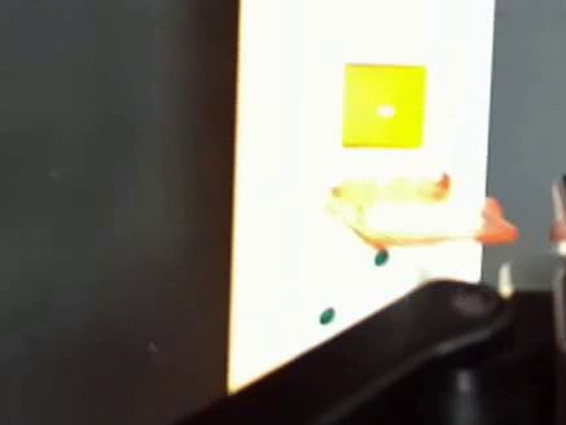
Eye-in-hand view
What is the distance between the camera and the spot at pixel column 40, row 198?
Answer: 0.23 m
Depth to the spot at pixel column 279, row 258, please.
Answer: 0.23 m
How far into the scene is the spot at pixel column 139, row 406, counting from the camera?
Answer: 0.24 m
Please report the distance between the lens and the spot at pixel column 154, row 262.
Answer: 0.24 m
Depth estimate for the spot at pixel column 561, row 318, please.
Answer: 0.12 m
